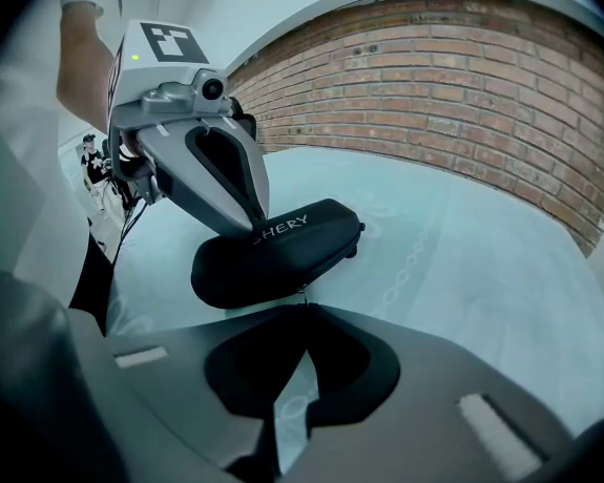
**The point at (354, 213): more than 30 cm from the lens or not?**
No

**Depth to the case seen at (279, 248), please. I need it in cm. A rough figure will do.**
11 cm

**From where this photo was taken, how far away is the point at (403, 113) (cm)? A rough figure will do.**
41 cm

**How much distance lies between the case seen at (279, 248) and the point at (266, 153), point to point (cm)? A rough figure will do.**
129 cm

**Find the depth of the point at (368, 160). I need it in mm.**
478 mm

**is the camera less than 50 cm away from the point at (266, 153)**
No

